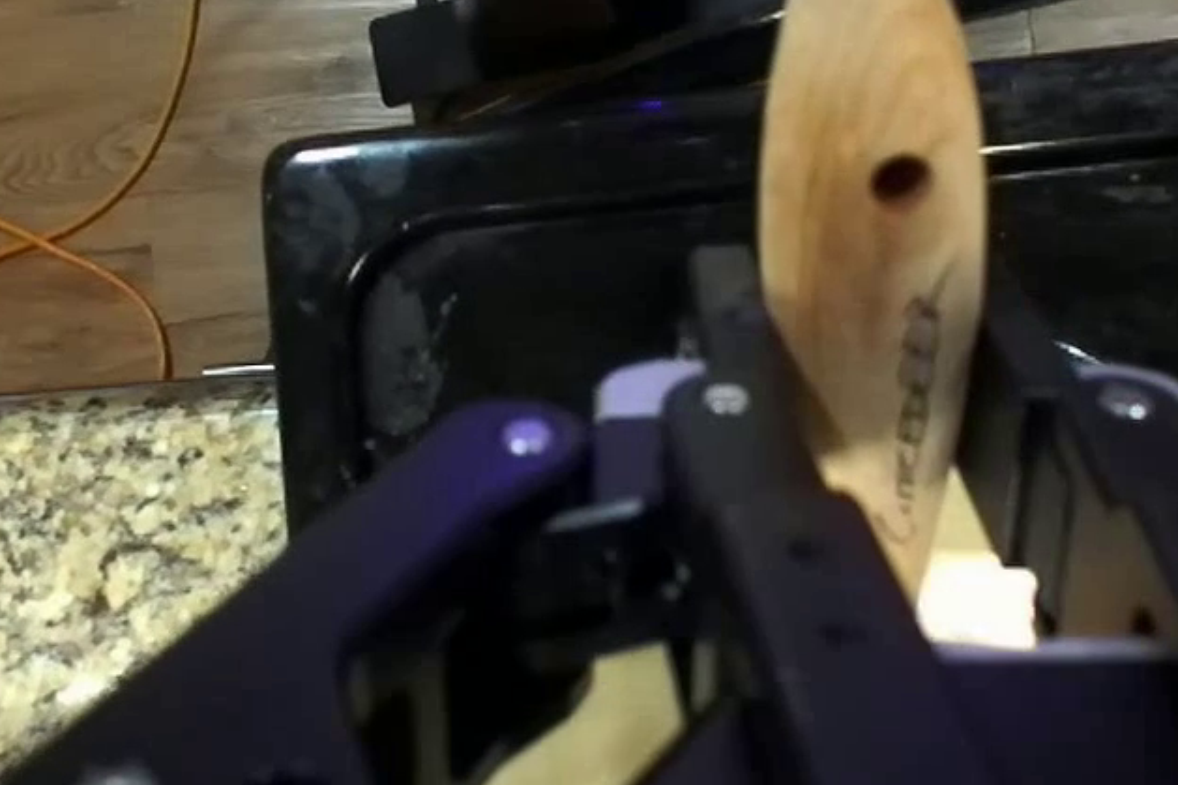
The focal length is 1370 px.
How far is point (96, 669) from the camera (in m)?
0.395
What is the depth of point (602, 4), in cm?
101.5
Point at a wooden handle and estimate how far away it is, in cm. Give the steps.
Pixel: (871, 167)
Opposite edges: (761, 259), (984, 259)
Span in pixels = 984 − 761 = 223 px
Real span ≈ 2.4 cm
Distance from the camera = focal length × real span ÷ span in pixels = 1370 × 2.4 ÷ 223 = 14.7 cm
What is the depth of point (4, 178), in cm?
128.8
